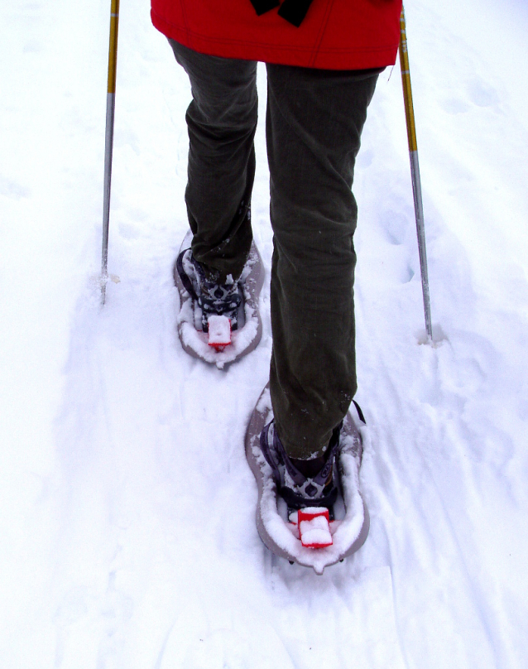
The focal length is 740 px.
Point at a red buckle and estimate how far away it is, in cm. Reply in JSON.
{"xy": [314, 527], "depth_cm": 124.4}
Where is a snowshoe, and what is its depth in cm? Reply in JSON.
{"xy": [304, 498], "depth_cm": 130.9}
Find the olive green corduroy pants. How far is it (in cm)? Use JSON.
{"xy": [296, 219], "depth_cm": 109.5}
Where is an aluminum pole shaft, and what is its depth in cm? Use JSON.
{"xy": [415, 171], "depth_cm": 150.8}
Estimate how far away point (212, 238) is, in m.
1.517
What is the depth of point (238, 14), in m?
1.005
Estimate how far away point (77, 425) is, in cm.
144.7
